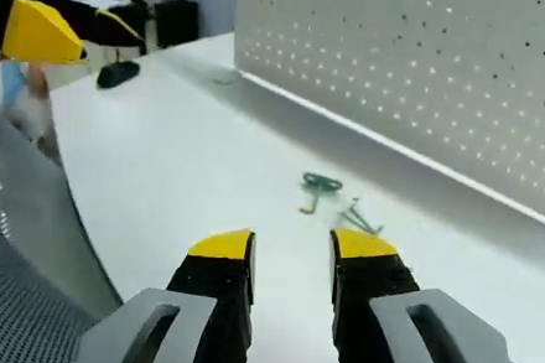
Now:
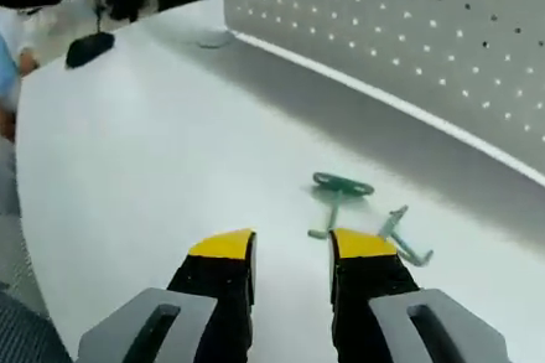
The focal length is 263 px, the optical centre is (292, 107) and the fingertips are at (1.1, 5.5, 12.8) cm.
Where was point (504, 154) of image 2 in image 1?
[460, 175]
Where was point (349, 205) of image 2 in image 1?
[326, 196]
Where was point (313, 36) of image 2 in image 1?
[304, 81]
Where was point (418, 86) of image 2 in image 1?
[391, 124]
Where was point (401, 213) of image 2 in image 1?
[359, 198]
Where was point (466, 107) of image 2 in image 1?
[430, 141]
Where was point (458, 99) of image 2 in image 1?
[424, 135]
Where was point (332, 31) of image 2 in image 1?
[320, 78]
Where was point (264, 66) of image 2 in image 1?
[265, 100]
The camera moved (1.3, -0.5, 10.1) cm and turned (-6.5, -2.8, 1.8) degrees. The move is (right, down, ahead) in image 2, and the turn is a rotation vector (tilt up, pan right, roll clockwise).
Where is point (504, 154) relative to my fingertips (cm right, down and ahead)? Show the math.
Same point in image 1: (460, 175)
Lens distortion: too large to triangulate
Depth by eye: about 20.2 cm
Right of the camera: about 21.9 cm
Down from the camera: about 4.8 cm
Offset = (right, down, depth) - fingertips = (21.9, 4.8, 20.2) - (1.1, 5.5, 12.8) = (20.8, -0.7, 7.4) cm
Between the fingers? no
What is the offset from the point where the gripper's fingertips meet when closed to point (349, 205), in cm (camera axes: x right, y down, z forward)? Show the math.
Same point in image 1: (326, 196)
Lens distortion: small
Without the rotation = (326, 196) rotated by (6.5, 2.8, -1.8) degrees = (340, 163)
Parallax in y = 163 - 205 = -42 px
Pixels from centre = 163 - 107 = 56 px
Depth = (focal length * move down - pixels from centre * move ahead) / parallax = (263 * (-0.5) - 56 * 10.1) / (-42) = (-131.5 - 565.6) / (-42) = -697.1 / (-42) = 16.6 cm
Right of the camera: about 3.9 cm
Down from the camera: about 6.6 cm
Offset = (right, down, depth) - fingertips = (3.9, 6.6, 16.6) - (1.1, 5.5, 12.8) = (2.8, 1.1, 3.8) cm
Between the fingers? no
